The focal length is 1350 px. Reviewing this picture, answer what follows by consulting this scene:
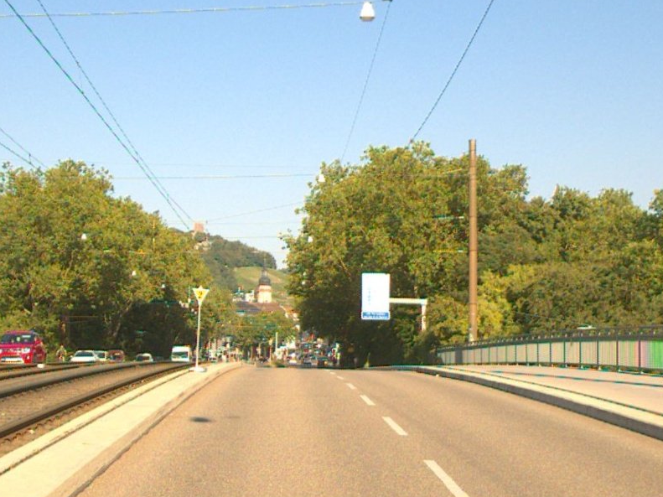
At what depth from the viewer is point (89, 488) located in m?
11.1

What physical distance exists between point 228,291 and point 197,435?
1696 cm

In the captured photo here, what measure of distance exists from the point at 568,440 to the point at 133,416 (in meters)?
5.33

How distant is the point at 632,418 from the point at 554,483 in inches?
280

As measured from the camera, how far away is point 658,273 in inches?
3072

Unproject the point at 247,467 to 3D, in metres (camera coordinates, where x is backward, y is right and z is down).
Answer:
(-12.87, -0.81, 2.00)

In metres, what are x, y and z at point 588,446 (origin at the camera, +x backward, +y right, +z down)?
(-15.59, 2.97, 2.18)

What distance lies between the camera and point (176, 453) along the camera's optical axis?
14038 mm

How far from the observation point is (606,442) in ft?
53.0

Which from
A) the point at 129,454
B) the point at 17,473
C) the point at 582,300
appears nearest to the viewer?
the point at 17,473

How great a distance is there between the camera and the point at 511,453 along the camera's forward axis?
1460 centimetres

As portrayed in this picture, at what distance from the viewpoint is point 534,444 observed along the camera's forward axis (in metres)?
15.7

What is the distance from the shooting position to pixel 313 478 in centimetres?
1209

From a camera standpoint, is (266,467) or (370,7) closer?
(266,467)

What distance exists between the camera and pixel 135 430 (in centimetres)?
1526

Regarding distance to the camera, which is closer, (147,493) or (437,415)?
(147,493)

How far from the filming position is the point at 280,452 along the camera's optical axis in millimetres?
14233

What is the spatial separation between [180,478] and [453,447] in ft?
13.5

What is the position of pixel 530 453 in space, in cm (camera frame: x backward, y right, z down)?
(-1459, 215, 212)

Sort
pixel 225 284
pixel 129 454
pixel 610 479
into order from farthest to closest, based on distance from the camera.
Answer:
pixel 225 284 > pixel 129 454 > pixel 610 479

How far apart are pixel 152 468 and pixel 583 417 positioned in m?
9.12

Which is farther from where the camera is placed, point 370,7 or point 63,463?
point 370,7

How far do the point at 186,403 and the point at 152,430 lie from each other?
17.1 feet
